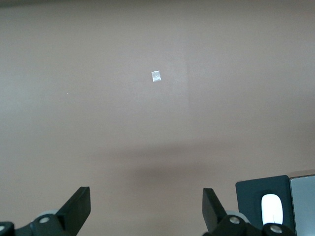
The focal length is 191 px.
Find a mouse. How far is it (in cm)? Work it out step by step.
Location: (271, 209)
Opposite edges: (261, 209), (282, 208)
Size in the image = √((282 - 261)² + (209 - 208)²) = 21 px
Real size ≈ 6.0 cm
Distance from the camera = focal length · real size / size in the image = 191 · 6.0 / 21 = 54.6 cm
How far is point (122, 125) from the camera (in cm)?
58.9
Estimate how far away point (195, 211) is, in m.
0.60
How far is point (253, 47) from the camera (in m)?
0.55
